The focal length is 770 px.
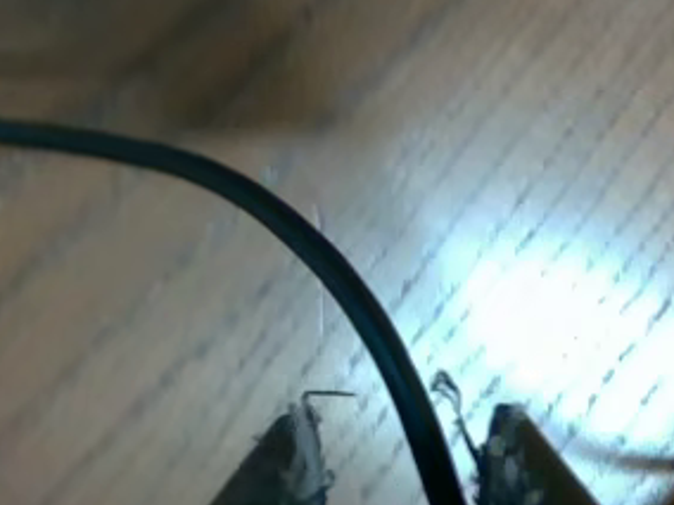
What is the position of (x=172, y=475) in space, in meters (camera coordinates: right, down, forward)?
(-0.035, 0.048, 0.172)

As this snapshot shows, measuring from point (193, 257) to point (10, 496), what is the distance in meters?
0.069

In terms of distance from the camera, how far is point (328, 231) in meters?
0.153

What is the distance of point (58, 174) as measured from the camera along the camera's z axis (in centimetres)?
14.8

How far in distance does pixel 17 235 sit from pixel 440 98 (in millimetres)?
85

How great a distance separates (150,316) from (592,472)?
0.338 ft

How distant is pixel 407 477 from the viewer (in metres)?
0.173

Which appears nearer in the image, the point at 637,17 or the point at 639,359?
the point at 637,17

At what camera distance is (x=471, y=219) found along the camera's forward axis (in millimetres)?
153

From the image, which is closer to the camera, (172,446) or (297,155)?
(297,155)

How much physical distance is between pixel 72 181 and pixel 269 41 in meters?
0.046

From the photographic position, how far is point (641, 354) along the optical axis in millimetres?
164

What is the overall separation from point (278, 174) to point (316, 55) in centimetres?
2.4

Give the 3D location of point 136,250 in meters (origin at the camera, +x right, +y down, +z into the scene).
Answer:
(-0.039, -0.001, 0.154)

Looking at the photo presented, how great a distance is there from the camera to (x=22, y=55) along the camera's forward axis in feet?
0.459

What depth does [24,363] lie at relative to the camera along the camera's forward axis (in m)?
0.162

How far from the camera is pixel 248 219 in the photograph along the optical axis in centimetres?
15.2

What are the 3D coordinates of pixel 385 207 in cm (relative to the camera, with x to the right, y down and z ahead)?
(1.0, -0.9, 15.2)

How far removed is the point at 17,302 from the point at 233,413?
0.049 meters

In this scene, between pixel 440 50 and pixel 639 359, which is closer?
pixel 440 50

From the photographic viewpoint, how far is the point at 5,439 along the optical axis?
16.8 centimetres
